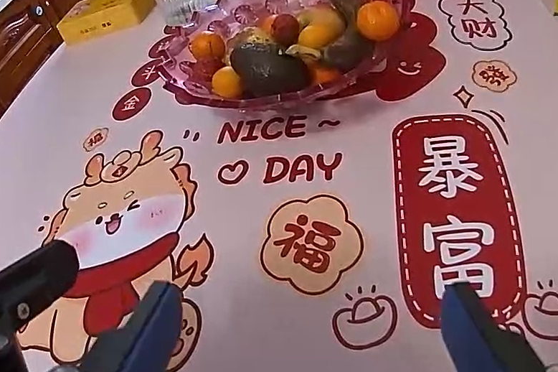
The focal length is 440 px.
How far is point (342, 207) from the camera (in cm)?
35.8
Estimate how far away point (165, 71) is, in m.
0.426
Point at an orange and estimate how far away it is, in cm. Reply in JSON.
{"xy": [379, 21], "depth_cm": 39.7}
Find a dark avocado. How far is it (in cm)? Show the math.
Pixel: (267, 73)
Edge pixels: (234, 69), (308, 69)
Size in pixels = 308 - 234 = 74 px
Physical size ≈ 7.2 cm
Distance from the camera = focal length × physical size / size in pixels = 440 × 7.2 / 74 = 42.8 cm
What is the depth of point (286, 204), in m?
0.372
